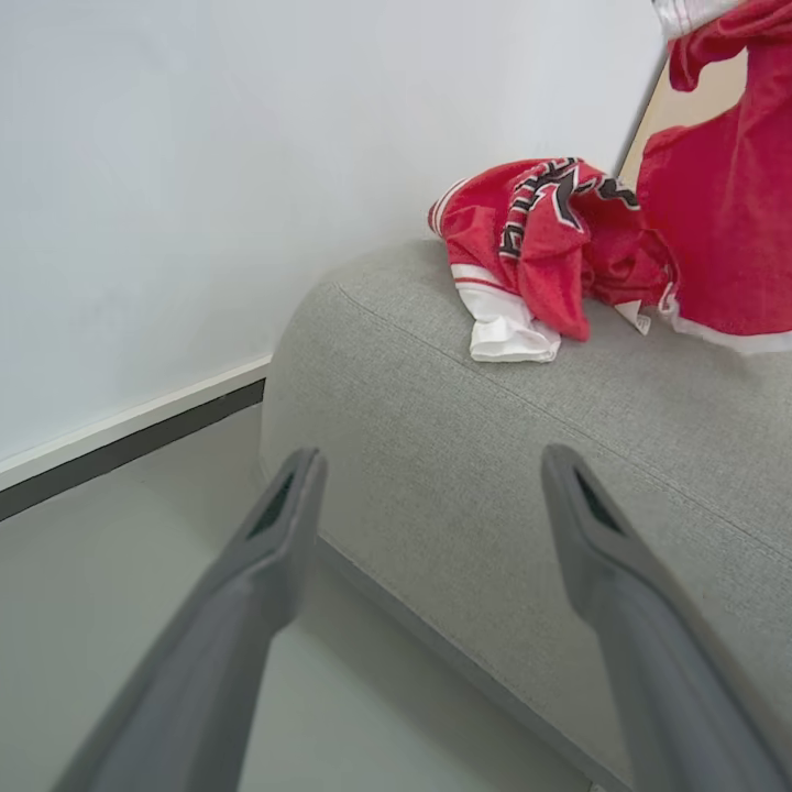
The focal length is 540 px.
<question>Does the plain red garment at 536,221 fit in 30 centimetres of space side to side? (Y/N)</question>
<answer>Y</answer>
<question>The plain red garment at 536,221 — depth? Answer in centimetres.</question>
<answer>approx. 35.5 centimetres</answer>
